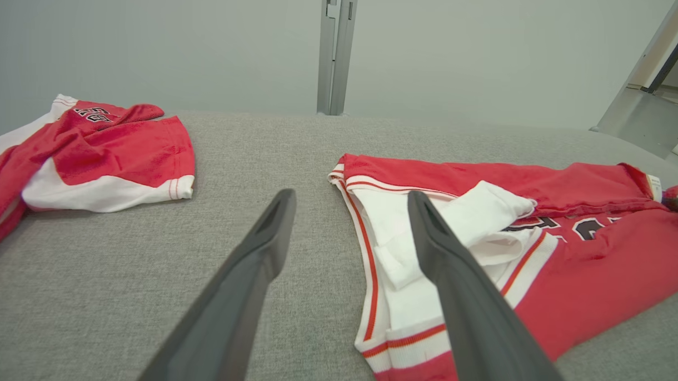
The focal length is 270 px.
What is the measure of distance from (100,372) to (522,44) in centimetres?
97.1

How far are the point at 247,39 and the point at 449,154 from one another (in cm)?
52.5

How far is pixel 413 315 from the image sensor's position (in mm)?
149

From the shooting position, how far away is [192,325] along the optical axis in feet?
0.185

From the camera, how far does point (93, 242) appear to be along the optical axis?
0.187 meters

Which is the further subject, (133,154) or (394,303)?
(133,154)

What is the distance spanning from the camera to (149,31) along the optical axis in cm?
55.7

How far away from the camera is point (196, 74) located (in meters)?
0.626

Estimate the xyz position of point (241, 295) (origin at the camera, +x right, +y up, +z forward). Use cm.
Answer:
(-2.3, -2.5, 6.6)

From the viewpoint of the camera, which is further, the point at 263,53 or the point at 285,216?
the point at 263,53

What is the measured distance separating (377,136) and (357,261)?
20.3 centimetres

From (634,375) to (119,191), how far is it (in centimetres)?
37.9

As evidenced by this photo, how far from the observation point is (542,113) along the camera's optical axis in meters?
0.853

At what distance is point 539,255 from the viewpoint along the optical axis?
19.1 centimetres

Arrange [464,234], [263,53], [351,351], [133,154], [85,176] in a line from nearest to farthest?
[351,351] < [464,234] < [85,176] < [133,154] < [263,53]

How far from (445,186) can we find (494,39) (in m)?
0.667

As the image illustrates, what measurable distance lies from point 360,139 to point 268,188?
5.79 inches

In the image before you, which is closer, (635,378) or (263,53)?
(635,378)

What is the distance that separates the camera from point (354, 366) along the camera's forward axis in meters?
0.148

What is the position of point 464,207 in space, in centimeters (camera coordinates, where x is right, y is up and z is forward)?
(9.2, -1.2, 19.7)

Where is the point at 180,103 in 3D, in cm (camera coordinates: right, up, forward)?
(-39.0, 21.6, 66.1)

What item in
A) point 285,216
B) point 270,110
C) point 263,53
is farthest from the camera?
point 270,110

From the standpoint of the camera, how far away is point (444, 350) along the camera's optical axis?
14.2cm
